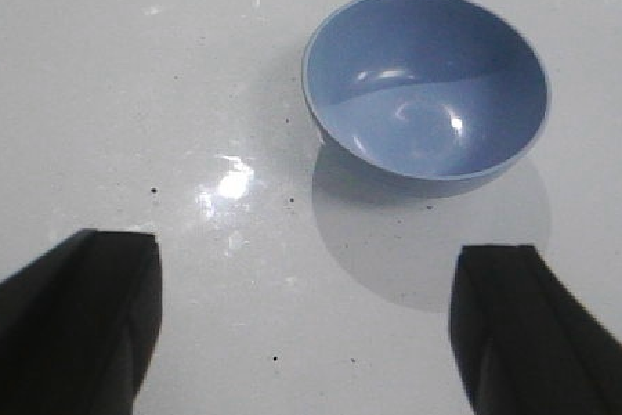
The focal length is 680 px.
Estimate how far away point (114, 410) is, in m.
0.088
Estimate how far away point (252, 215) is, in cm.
37.8
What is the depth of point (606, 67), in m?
0.454
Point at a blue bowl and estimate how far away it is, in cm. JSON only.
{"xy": [422, 83], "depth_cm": 43.2}
